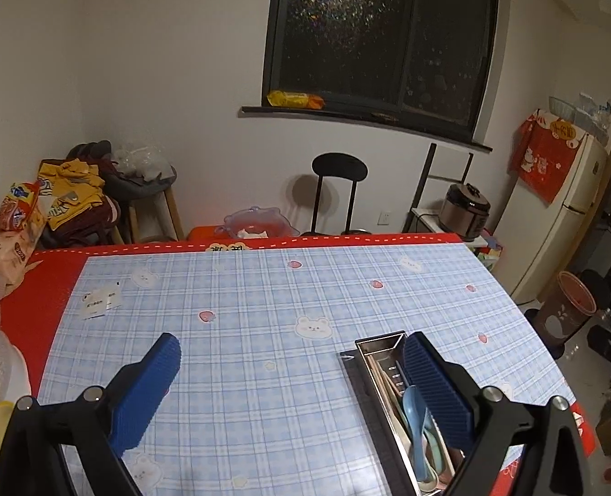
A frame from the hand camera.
### If I drew a straight line from pixel (404, 146) to pixel (198, 196), how long would it be in meters? Round it. Return JSON.
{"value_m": 1.1}

### If I drew a straight line from pixel (438, 48) to pixel (311, 168), how long would it be in meters? Round it. Return JSON.
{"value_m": 1.1}

### If I drew a straight line from pixel (62, 211) to pixel (240, 236), how long would it be in meters? Round it. Return JSON.
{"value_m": 0.8}

### How far does the camera sit from pixel (62, 211) in meters? Round it. Return JSON.
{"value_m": 0.6}

### Say the depth of pixel (404, 146). Report lengths in meters. Round it. Return JSON.
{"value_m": 1.4}

